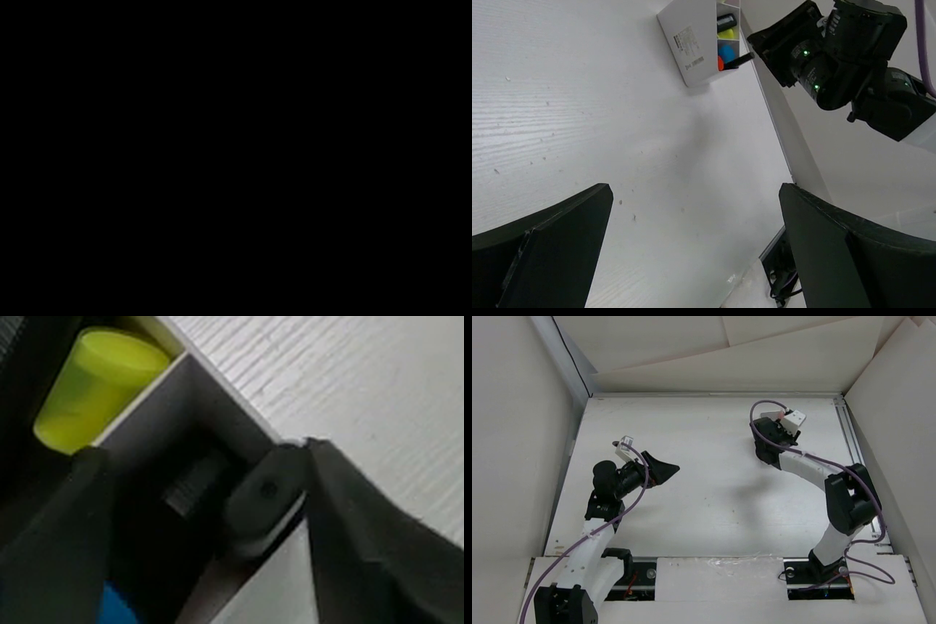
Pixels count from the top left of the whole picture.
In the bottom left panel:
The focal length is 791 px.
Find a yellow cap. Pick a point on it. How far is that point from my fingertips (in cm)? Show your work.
Where the fingertips would meet: pixel (207, 461), depth ≈ 14.9 cm
Yellow cap: pixel (96, 384), depth ≈ 19.5 cm
Ahead = object depth - fingertip depth = 19.5 - 14.9 = 4.6 cm
Right of the fingertips ≈ -2.9 cm
Down from the fingertips ≈ -1.3 cm
Total distance = sqrt(ahead^2 + right^2 + down^2) = sqrt(4.6^2 + (-2.9)^2 + (-1.3)^2) = 5.6 cm
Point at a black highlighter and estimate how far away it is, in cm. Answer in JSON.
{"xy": [265, 493], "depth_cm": 16.0}
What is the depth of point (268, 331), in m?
0.290
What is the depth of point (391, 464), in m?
0.274
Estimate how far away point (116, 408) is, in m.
0.198
